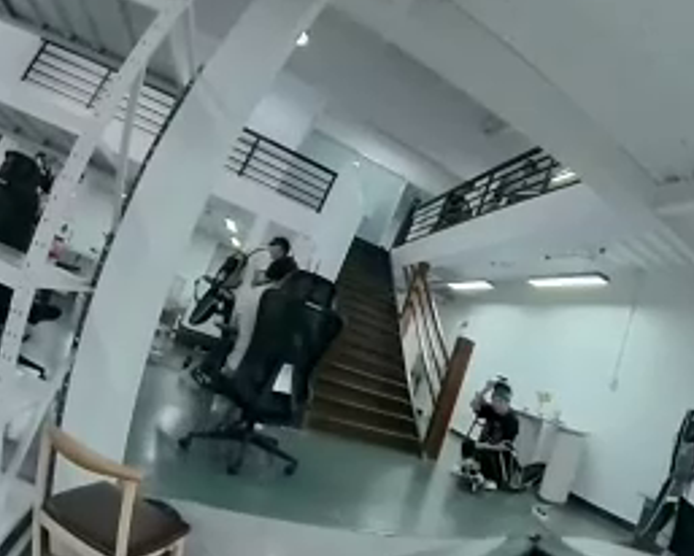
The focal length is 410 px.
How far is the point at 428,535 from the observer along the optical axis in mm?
1828

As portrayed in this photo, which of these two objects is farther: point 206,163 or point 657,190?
point 657,190

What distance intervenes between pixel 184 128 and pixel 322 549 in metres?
1.825

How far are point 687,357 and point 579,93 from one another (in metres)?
2.261

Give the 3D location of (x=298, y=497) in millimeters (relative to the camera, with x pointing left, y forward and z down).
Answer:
(309, 1986, 1080)

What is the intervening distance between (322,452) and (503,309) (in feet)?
9.445

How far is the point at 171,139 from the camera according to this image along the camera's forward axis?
161.9cm

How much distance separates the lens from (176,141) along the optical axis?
163.4 cm

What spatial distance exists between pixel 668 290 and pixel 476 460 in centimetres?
232.9

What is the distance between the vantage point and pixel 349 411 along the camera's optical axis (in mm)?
3612

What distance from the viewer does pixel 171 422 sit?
2.573m

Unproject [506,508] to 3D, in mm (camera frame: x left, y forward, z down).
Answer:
(-1028, 2476, 1665)

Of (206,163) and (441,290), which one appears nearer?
(206,163)

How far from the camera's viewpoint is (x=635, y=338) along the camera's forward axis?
2.948m

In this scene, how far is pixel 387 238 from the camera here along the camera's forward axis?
5774mm

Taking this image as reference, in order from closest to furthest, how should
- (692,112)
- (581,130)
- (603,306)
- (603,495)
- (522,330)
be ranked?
(692,112) < (581,130) < (603,495) < (603,306) < (522,330)

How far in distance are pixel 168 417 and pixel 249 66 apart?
205.7 cm

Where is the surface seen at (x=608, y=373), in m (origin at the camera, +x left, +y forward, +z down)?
(-2.310, 3.077, 0.848)

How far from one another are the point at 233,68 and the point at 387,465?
2.655 m

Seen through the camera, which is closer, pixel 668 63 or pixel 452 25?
pixel 668 63

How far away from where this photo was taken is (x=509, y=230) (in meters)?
3.595

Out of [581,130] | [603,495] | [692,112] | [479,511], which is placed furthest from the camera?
[603,495]

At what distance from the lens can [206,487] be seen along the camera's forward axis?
1830 mm
